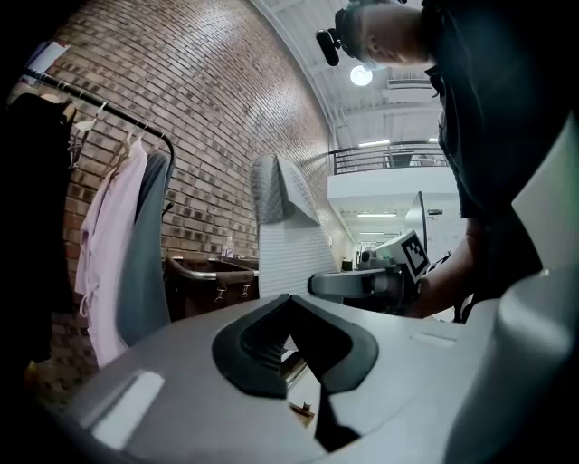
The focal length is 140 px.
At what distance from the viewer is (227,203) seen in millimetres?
898

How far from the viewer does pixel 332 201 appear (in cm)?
331.5

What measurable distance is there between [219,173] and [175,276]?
28.40 inches

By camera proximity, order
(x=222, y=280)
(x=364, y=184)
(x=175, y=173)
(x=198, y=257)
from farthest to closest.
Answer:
(x=364, y=184) > (x=198, y=257) > (x=175, y=173) > (x=222, y=280)

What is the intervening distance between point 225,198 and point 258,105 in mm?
1102

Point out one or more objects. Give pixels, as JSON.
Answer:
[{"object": "slipper", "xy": [281, 226]}]

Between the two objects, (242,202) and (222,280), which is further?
(242,202)

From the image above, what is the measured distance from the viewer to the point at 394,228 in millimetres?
4316

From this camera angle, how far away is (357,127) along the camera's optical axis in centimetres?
370.7

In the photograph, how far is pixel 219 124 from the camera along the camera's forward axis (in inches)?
30.60

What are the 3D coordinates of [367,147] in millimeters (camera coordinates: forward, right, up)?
(3001, 2054, 2204)

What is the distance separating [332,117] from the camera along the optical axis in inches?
141.98

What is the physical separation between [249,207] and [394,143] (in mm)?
3976

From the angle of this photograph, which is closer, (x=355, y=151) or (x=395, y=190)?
(x=395, y=190)

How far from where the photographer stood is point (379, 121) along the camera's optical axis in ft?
11.053

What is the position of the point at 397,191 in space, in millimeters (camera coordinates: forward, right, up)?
(2391, 2267, 821)

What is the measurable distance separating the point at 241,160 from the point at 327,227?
100.89 inches

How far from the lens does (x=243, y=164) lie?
39.84 inches
